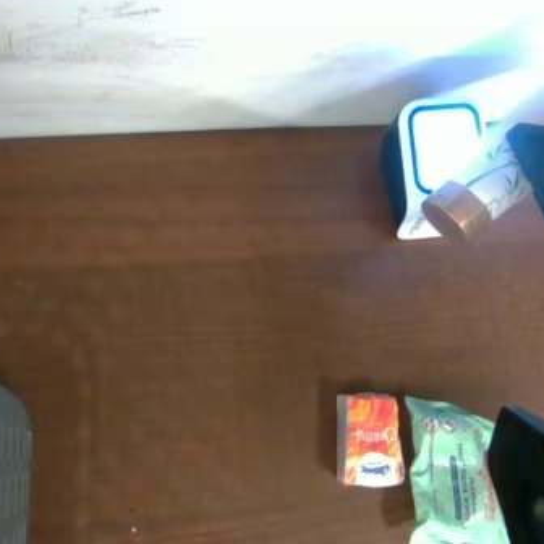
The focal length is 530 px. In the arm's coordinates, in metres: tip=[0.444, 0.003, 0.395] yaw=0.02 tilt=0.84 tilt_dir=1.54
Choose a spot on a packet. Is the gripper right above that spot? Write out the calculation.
Packet: pixel (371, 468)
Spot straight below the gripper: (204, 457)
Error right in the image ≈ 0.145 m
Error up in the image ≈ -0.008 m
Image right, in the arm's axes = (cos(yaw), sin(yaw)) = (cos(0.02), sin(0.02)) = (1.000, 0.020)
Image up, in the arm's axes = (-sin(yaw), cos(yaw)) = (-0.020, 1.000)
Move = error right * image right + error up * image up = 0.145 * (1.000, 0.020) + (-0.008) * (-0.020, 1.000) = (0.145, -0.005) m
Target = tip + move = (0.444, 0.003) + (0.145, -0.005) = (0.589, -0.002) m
Length of the move = sqrt(0.145^2 + (-0.005)^2) = 0.145 m
Lined up (within 0.02 m)? 0.145 >= 0.02, so no
